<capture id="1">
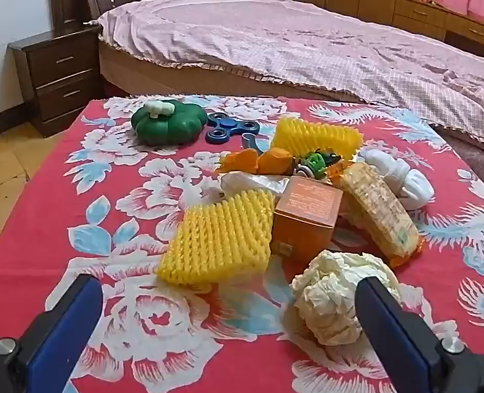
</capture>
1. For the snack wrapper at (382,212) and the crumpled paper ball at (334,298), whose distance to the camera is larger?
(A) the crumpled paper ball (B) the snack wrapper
B
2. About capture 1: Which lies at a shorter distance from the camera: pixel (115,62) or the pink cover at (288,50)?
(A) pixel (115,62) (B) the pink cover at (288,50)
B
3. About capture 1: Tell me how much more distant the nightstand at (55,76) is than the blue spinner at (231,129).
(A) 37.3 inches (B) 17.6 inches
A
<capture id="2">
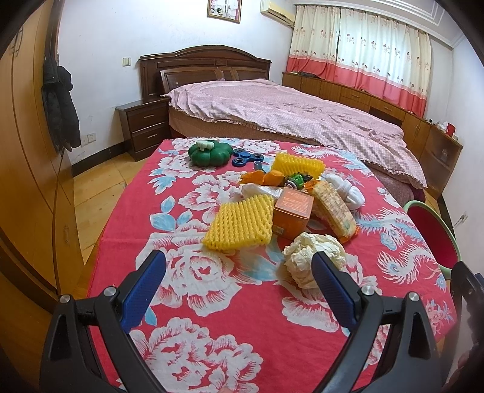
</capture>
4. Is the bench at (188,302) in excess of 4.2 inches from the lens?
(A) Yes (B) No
A
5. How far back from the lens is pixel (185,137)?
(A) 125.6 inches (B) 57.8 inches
B
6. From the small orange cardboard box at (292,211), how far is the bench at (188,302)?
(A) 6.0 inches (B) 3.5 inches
A
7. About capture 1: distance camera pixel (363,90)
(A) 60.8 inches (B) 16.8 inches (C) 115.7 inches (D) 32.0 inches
D
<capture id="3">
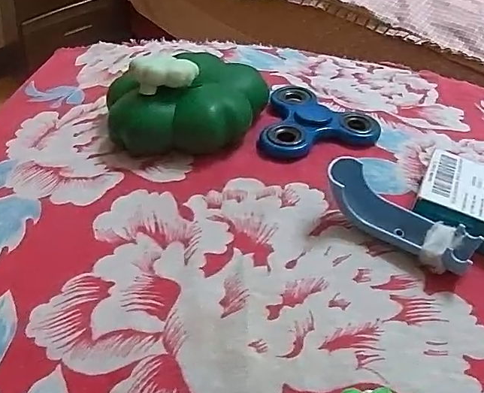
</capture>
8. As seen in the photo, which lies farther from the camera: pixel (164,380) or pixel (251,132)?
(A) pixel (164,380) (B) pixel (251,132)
B
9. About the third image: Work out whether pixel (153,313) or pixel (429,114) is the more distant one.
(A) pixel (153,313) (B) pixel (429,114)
B
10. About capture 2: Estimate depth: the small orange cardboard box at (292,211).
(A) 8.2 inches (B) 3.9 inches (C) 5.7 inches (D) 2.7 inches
A
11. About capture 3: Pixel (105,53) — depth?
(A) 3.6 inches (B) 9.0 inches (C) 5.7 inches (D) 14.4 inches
D
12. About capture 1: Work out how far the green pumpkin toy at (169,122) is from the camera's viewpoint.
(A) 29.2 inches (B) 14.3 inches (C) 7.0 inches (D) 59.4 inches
B
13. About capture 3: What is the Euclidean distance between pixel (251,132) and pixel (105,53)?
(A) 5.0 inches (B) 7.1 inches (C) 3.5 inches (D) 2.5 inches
B
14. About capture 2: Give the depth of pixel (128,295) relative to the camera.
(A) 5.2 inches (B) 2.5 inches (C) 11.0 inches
B
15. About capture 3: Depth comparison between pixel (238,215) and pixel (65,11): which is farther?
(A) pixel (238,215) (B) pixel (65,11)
B
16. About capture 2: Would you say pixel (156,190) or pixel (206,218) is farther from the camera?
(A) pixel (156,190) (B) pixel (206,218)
A
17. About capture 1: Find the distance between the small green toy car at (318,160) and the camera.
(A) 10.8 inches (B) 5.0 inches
A
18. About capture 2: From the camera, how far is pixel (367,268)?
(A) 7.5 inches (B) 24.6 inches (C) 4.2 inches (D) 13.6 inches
A
